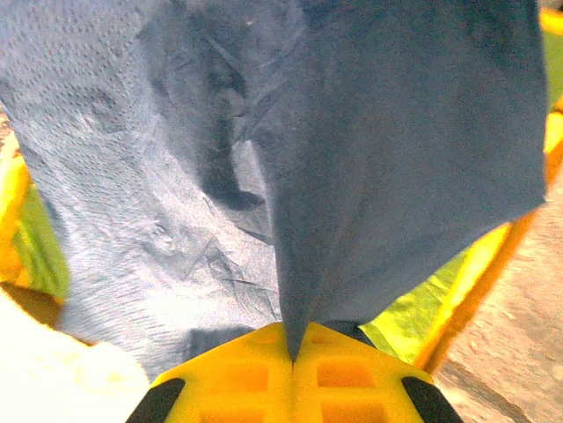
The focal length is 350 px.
[request] Which is further into the scene, point (455, 49) or point (297, 398)?
[reply] point (455, 49)
[request] How far is the blue napkin @ (378, 159) from where the picture was taken?
[reply] about 5.5 in
[request] Depth estimate for point (78, 101), please.
[reply] about 5.6 in
[request] Please estimate how far point (338, 180) lies from the blue napkin @ (378, 159).
[reply] about 0.8 in
[request] In this photo, does point (338, 180) lie less than 7.6 in from the point the shot was taken from? Answer yes or no.
[reply] yes
